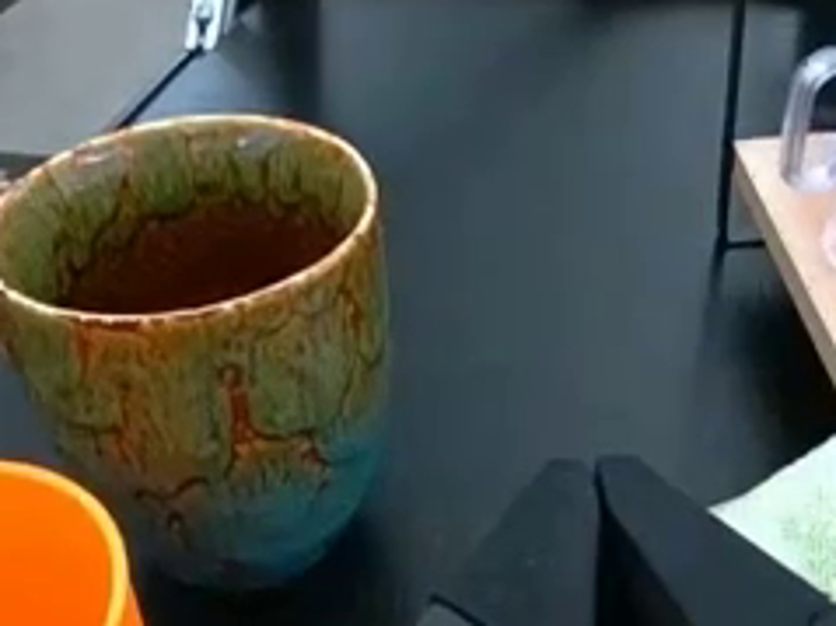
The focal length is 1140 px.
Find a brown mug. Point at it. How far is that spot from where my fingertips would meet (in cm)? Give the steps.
Where the fingertips would meet: at (588, 507), depth ≈ 10.9 cm
Brown mug: at (173, 264), depth ≈ 33.6 cm
Forward = object depth - fingertip depth = 33.6 - 10.9 = 22.7 cm
Right of the fingertips ≈ -10.1 cm
Down from the fingertips ≈ -3.4 cm
Straight-line distance = √(forward² + right² + down²) = √(22.7² + (-10.1)² + (-3.4)²) = 25.1 cm
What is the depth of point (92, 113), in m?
2.726
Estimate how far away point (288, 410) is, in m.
0.275
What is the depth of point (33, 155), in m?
2.567
